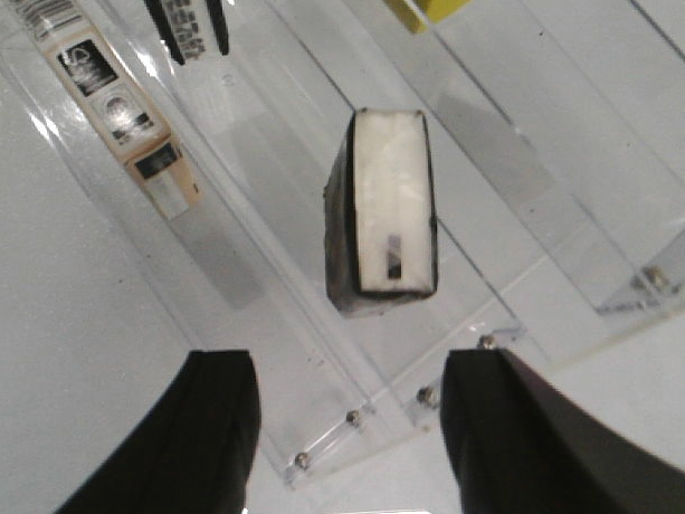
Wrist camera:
estimated 3D distance, the spot at pixel column 393, row 284 to the spot at pixel column 468, row 419	61 mm.
the spot at pixel column 83, row 66 to the spot at pixel column 53, row 49 straight line	14 mm.
estimated 3D distance, the spot at pixel column 517, row 239 to the spot at pixel column 304, row 355	139 mm.
range delta the spot at pixel column 131, row 213 minus the spot at pixel column 468, row 419	202 mm.
